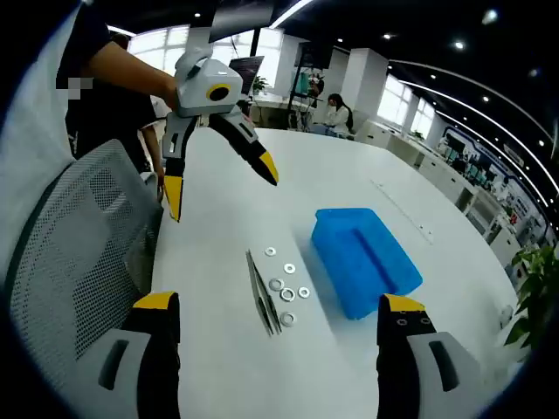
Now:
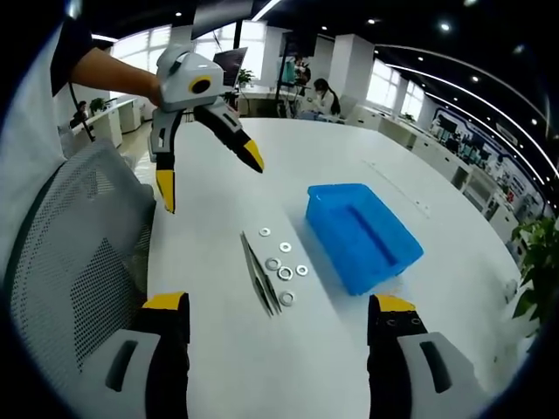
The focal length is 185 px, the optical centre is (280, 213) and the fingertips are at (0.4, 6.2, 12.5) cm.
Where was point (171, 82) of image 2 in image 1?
[189, 86]
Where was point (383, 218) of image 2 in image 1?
[387, 245]
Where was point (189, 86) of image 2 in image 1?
[207, 93]
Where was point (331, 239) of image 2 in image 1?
[335, 263]
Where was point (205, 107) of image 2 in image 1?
[222, 116]
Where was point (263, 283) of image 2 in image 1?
[265, 303]
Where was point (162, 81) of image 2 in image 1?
[179, 84]
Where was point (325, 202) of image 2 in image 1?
[332, 225]
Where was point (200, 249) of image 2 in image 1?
[205, 263]
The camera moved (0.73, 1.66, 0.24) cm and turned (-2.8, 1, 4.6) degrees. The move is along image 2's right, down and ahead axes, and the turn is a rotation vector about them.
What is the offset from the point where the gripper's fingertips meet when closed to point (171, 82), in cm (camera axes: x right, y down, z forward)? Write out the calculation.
In image 1: (189, 86)
Lens distortion: too large to triangulate
Estimated depth ~ 13.8 cm
Right of the camera ~ -12.1 cm
Down from the camera ~ -14.5 cm
Offset = (right, down, depth) - fingertips = (-12.1, -14.5, 13.8) - (0.4, 6.2, 12.5) = (-12.5, -20.7, 1.3) cm
Between the fingers? no
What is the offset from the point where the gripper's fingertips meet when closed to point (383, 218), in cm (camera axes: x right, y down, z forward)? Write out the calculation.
In image 1: (387, 245)
Lens distortion: too large to triangulate
Estimated depth ~ 27.0 cm
Right of the camera ~ 16.9 cm
Down from the camera ~ 0.8 cm
Offset = (right, down, depth) - fingertips = (16.9, 0.8, 27.0) - (0.4, 6.2, 12.5) = (16.5, -5.4, 14.5) cm
Between the fingers? no
